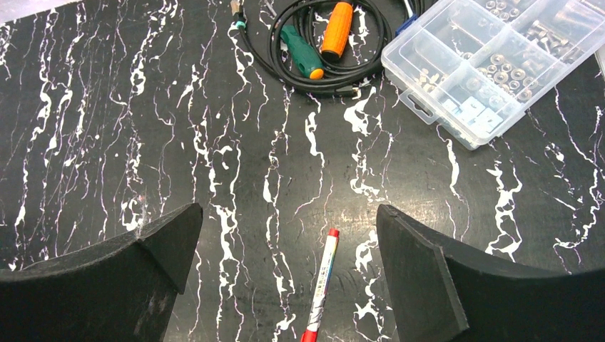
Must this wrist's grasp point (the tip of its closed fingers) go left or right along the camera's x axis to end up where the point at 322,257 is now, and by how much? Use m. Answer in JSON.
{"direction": "right", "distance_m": 0.028}

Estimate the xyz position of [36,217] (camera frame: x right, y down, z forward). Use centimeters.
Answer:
(-37.1, 6.1, 42.5)

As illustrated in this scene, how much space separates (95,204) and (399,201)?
384mm

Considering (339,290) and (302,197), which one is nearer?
(339,290)

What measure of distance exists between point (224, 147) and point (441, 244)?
322mm

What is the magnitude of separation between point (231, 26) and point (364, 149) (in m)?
0.256

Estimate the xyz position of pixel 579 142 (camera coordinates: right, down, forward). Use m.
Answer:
(0.259, -0.029, 0.286)

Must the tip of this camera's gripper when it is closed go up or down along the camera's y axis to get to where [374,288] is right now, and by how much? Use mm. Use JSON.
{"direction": "down", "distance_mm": 94}

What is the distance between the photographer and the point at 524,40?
0.280 meters

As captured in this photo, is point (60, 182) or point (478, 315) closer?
point (478, 315)

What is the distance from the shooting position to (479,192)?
29.8 centimetres

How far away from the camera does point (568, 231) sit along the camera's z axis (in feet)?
0.895

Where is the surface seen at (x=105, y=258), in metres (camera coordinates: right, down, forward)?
(-0.052, 0.022, 0.081)

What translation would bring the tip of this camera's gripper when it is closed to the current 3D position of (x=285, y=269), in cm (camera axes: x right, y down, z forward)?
(-1.1, 8.3, 17.7)

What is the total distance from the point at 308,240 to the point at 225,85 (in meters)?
0.226

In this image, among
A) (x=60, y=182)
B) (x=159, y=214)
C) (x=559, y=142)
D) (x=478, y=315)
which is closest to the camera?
(x=478, y=315)

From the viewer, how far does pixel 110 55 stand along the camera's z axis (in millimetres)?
464

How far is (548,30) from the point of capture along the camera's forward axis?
0.284 metres

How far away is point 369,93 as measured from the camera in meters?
0.348

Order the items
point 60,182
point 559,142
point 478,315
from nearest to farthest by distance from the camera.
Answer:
point 478,315 < point 559,142 < point 60,182

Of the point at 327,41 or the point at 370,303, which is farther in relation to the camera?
the point at 327,41

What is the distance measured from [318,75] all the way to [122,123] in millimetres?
285

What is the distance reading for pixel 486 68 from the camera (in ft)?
0.958

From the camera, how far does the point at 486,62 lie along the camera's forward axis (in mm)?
292

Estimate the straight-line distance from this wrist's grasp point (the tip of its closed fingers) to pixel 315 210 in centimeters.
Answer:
18.6

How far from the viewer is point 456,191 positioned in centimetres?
30.3

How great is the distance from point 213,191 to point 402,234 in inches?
11.54
